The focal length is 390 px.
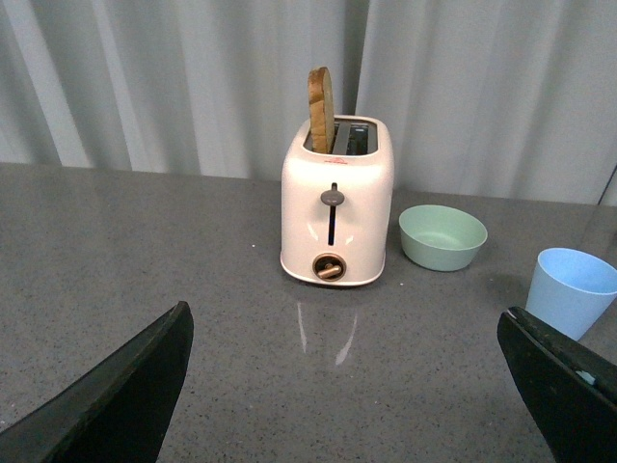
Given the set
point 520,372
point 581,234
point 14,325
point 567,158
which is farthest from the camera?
point 567,158

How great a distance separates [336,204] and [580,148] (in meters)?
0.53

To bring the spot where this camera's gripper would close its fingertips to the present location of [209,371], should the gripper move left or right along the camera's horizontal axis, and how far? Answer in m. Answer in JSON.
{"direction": "left", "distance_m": 0.105}

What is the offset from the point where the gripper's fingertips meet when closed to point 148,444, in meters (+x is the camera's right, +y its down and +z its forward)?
(-0.042, 0.022, -0.021)

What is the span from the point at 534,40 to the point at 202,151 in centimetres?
58.9

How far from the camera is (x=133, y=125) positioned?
2.357 feet

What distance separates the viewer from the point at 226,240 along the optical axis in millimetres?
575

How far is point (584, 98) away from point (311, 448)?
66.6 cm

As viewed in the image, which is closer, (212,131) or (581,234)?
(581,234)

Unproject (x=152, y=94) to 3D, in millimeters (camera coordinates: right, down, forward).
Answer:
(-287, -264, 706)

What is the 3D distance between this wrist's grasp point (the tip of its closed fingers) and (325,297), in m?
0.37

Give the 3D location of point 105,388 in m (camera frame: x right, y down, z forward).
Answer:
(-0.036, 0.027, 0.068)

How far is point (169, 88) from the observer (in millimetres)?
702

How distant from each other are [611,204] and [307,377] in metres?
0.69

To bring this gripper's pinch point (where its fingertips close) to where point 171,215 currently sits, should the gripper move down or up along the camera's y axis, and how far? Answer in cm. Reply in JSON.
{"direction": "up", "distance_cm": 5.7}

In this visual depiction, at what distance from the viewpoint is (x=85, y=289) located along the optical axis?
1.558 ft

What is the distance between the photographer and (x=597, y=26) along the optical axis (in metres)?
0.56

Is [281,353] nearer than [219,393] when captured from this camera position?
No

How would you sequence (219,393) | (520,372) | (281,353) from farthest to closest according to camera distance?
(281,353) → (219,393) → (520,372)

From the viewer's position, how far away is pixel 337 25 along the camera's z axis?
23.15 inches

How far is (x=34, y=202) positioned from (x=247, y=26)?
1.581 ft

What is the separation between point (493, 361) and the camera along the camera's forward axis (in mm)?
391

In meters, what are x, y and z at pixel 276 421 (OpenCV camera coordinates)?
(-0.028, 0.158, 0.329)

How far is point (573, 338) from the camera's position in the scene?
16.11 inches

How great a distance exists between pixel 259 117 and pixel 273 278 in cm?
35.5

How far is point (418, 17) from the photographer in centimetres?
58.0
